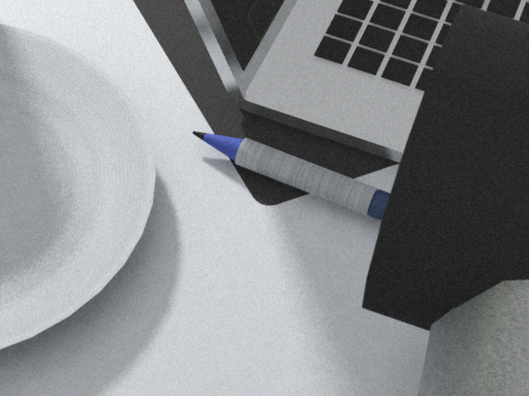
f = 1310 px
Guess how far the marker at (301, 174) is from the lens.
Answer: It's 64.5 centimetres away.
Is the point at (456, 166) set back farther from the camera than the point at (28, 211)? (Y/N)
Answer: N
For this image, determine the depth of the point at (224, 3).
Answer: Estimated at 65.8 centimetres.
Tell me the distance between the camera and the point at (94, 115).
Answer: Looks like 65.9 centimetres.
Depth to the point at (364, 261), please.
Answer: Around 63.0 centimetres.
